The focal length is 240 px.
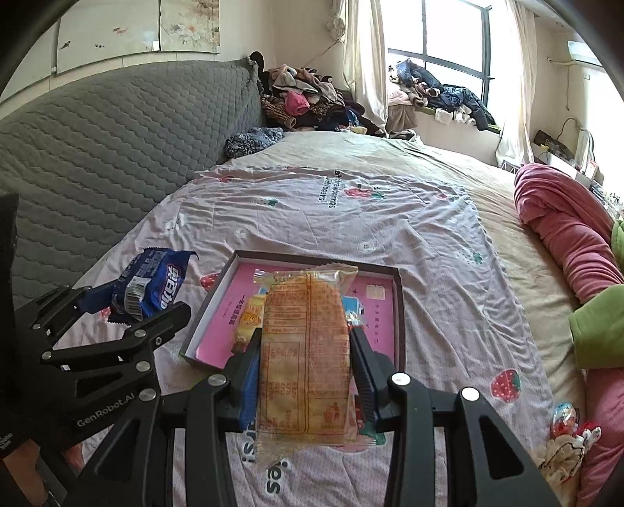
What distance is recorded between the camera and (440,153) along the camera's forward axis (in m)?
1.085

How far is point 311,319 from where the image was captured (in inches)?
4.10

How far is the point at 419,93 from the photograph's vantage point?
179.6 centimetres

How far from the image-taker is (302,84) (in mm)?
1402

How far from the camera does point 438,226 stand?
51.6cm

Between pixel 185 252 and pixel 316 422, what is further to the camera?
pixel 185 252

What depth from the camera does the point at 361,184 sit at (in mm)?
697

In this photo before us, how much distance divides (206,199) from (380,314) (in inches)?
22.97

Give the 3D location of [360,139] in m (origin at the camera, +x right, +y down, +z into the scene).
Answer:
(0.291, -0.773, 1.214)

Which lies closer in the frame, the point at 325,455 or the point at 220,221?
the point at 325,455

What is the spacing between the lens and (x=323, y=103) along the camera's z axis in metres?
1.449

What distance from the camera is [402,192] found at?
666 mm

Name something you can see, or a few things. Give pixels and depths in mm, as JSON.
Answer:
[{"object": "orange packet", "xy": [306, 351], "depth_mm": 96}, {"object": "tray", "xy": [218, 296], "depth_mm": 388}]

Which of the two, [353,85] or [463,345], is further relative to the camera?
[353,85]

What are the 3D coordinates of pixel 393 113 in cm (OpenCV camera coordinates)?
(83.9, -159.9, 190.7)

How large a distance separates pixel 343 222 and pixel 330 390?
47.8 centimetres

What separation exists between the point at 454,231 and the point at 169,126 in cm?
104.3

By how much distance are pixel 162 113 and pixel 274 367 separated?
101.9 cm
